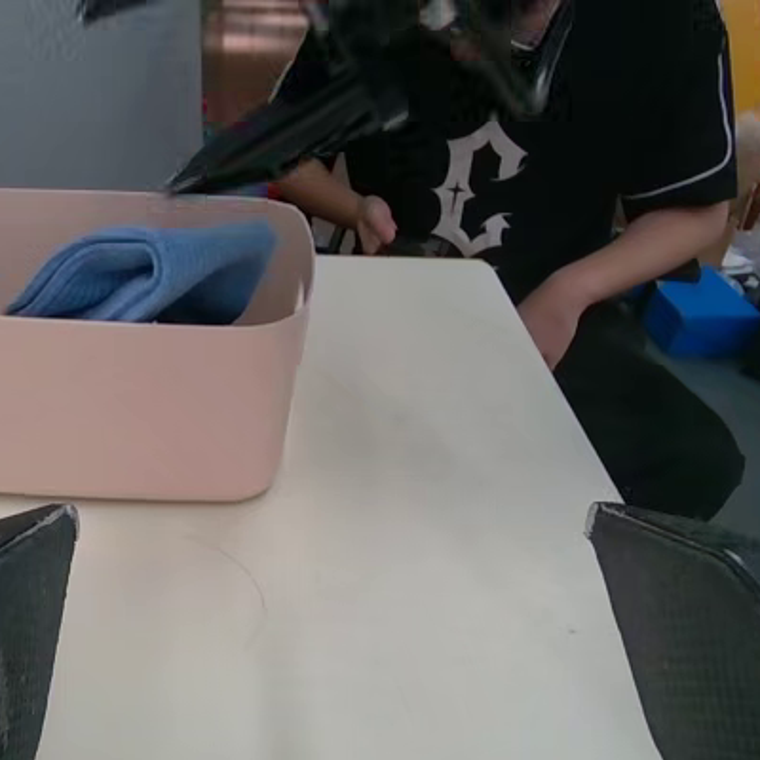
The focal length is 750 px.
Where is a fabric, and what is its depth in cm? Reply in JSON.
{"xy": [122, 274], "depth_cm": 31.2}
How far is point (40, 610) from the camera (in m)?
0.085
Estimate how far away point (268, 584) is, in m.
0.307
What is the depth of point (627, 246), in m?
0.866
